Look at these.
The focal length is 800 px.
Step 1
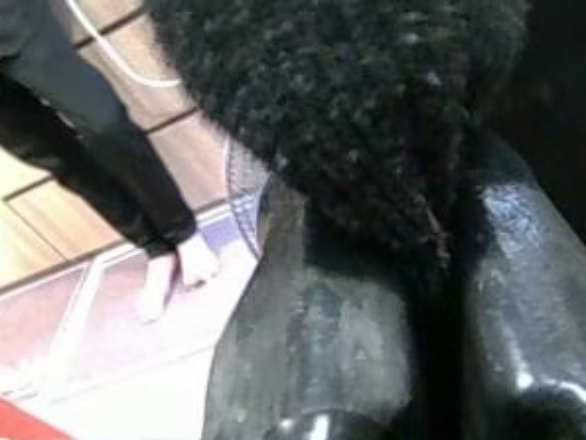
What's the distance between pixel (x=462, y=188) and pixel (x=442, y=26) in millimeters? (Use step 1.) 14
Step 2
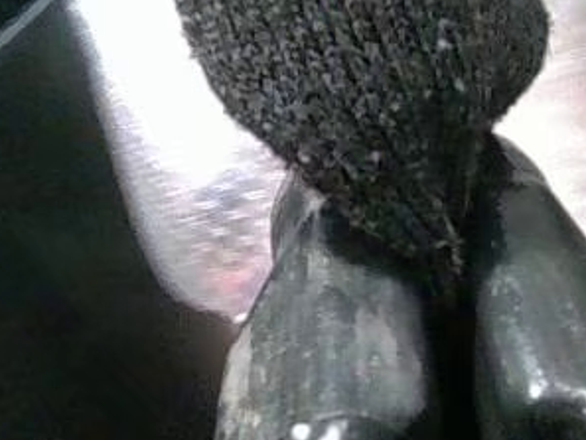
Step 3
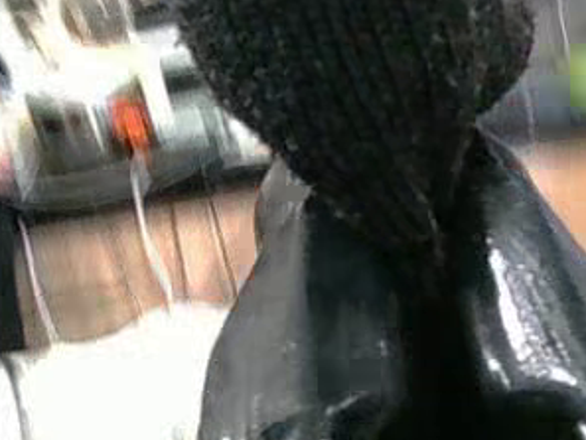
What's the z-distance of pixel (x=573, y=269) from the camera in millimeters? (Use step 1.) 59
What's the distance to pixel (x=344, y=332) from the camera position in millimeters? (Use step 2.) 59
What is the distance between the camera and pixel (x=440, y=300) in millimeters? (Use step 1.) 63
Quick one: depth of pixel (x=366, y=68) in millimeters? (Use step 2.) 60
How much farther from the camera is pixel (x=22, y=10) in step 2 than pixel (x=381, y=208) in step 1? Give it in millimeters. 257
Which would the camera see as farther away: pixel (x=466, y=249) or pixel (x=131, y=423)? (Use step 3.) pixel (x=131, y=423)
